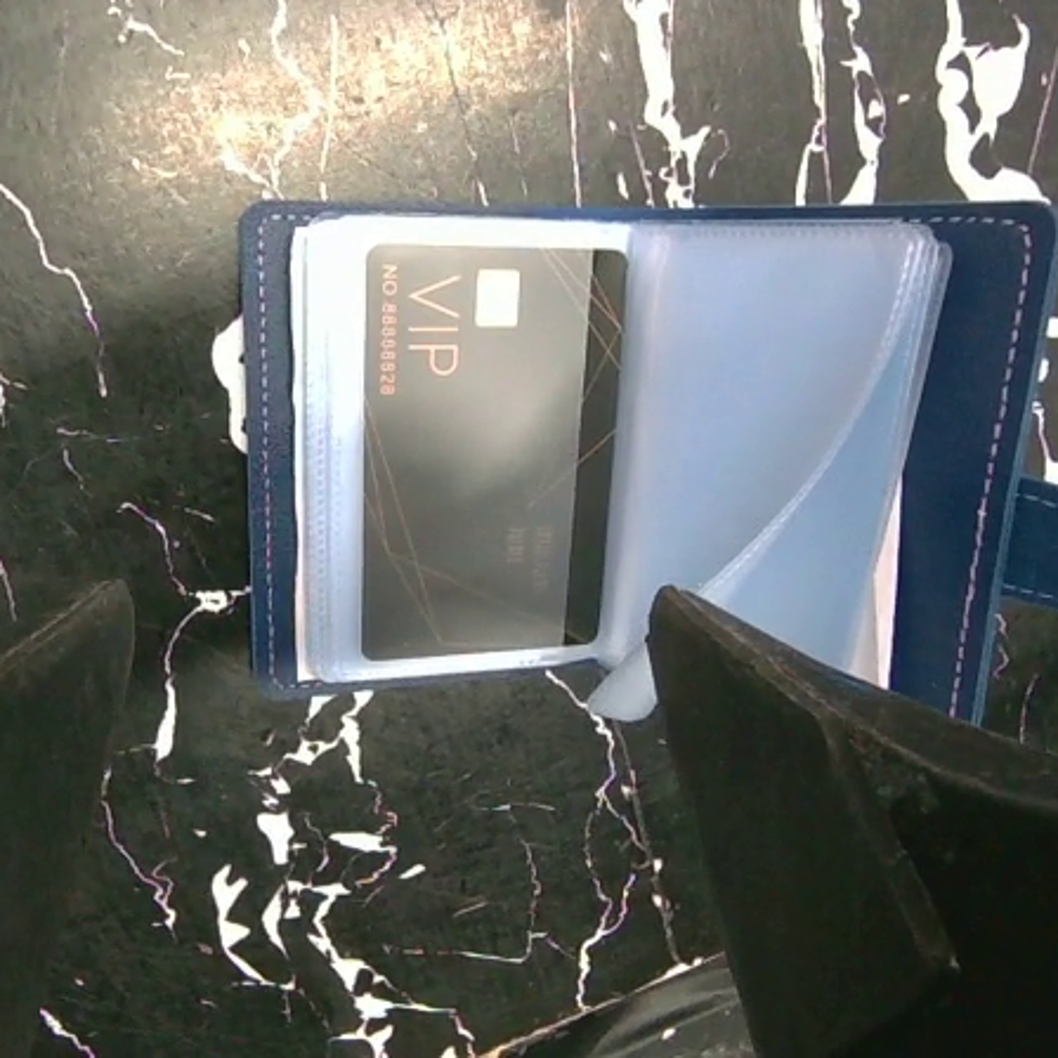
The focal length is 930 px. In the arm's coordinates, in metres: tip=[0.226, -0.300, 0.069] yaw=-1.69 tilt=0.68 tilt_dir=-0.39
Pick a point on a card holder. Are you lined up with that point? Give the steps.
Card holder: pixel (990, 433)
Spot straight below the gripper: (347, 543)
Gap right in the image ~ 0.091 m
Gap up in the image ~ 0.029 m
Image right, in the arm's axes = (cos(yaw), sin(yaw)) = (cos(-1.69), sin(-1.69)) = (-0.119, -0.993)
Image up, in the arm's axes = (-sin(yaw), cos(yaw)) = (0.993, -0.119)
Move = gap right * image right + gap up * image up = 0.091 * (-0.119, -0.993) + 0.029 * (0.993, -0.119) = (0.018, -0.094) m
Target = tip + move = (0.226, -0.300) + (0.018, -0.094) = (0.244, -0.394) m
Distance to move = sqrt(0.018**2 + (-0.094)**2) = 0.096 m
Lined up (within 0.02 m)? 0.096 >= 0.02, so no
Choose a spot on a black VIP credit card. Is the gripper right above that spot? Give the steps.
Black VIP credit card: pixel (478, 456)
Spot straight below the gripper: (347, 543)
Gap right in the image ~ 0.026 m
Gap up in the image ~ 0.017 m
Image right, in the arm's axes = (cos(yaw), sin(yaw)) = (cos(-1.69), sin(-1.69)) = (-0.119, -0.993)
Image up, in the arm's axes = (-sin(yaw), cos(yaw)) = (0.993, -0.119)
Move = gap right * image right + gap up * image up = 0.026 * (-0.119, -0.993) + 0.017 * (0.993, -0.119) = (0.014, -0.028) m
Target = tip + move = (0.226, -0.300) + (0.014, -0.028) = (0.240, -0.328) m
Distance to move = sqrt(0.014**2 + (-0.028)**2) = 0.031 m
Lined up (within 0.02 m)? 0.031 >= 0.02, so no
